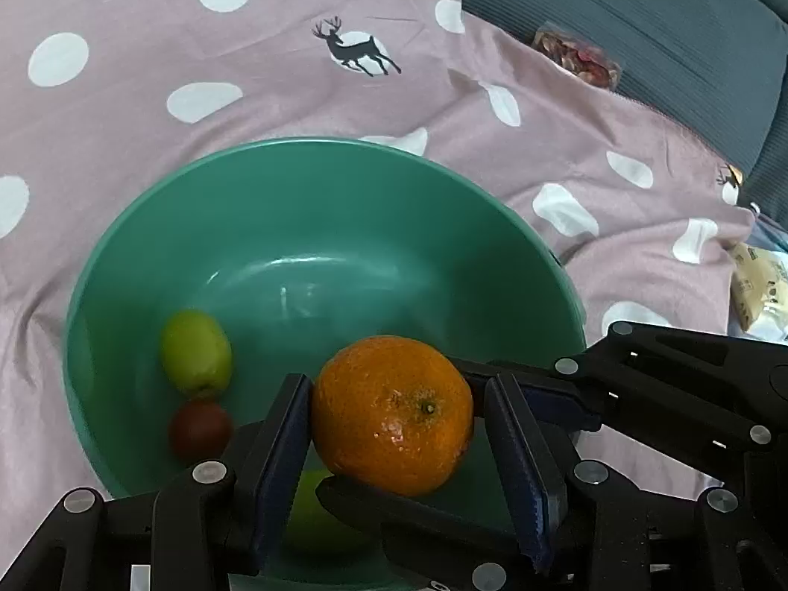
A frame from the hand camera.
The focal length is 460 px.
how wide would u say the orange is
roughly 4.1 centimetres
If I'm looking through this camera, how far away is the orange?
roughly 10.0 centimetres
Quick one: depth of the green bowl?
roughly 23.3 centimetres
